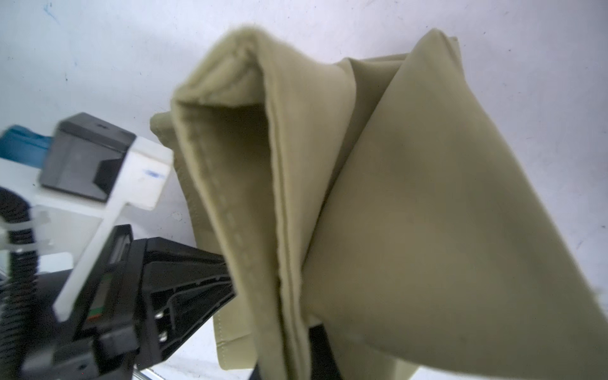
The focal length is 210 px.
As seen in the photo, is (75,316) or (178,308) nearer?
(75,316)

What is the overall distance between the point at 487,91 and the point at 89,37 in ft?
1.130

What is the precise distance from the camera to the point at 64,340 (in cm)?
10.1

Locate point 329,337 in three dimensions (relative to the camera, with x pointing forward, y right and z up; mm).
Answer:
(84, 13, -54)

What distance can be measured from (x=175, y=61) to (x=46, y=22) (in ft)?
0.469

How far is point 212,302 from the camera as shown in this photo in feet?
0.553

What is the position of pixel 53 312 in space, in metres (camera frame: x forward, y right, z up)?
(0.115, -0.133, -0.062)

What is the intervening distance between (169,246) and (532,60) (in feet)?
0.937

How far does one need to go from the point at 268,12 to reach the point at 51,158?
0.548 ft

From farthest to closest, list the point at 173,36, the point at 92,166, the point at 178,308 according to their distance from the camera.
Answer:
the point at 173,36 > the point at 178,308 > the point at 92,166

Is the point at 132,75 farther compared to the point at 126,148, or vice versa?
the point at 132,75

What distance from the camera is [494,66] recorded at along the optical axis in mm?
151

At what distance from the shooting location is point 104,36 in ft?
0.648

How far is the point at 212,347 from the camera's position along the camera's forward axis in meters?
0.227

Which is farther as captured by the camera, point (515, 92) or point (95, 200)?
point (515, 92)

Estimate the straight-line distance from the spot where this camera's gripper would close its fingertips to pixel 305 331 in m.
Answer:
0.022

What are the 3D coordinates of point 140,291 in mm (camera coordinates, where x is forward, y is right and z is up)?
(121, -89, -54)

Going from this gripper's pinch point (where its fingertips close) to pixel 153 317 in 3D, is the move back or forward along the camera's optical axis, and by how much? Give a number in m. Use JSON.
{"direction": "forward", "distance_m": 0.033}

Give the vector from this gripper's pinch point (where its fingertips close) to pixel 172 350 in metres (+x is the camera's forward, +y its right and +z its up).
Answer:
(0.052, -0.087, -0.054)

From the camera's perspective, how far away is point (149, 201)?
119mm

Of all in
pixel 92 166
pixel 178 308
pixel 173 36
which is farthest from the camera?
pixel 173 36

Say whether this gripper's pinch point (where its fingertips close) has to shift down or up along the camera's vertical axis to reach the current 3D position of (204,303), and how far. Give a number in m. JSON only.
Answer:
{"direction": "down", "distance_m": 0.032}

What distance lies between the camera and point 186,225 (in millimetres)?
211

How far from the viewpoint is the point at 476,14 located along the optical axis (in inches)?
5.87

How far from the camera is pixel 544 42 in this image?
145 mm

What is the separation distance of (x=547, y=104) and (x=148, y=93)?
31.8 cm

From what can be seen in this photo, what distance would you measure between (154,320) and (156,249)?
0.042 meters
